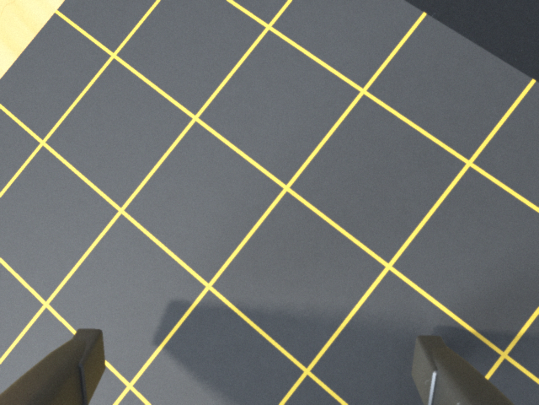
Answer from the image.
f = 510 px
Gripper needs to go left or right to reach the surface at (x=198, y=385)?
Easy: left.
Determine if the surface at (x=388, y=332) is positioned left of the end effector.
Nope
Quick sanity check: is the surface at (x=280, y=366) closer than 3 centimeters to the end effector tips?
Yep
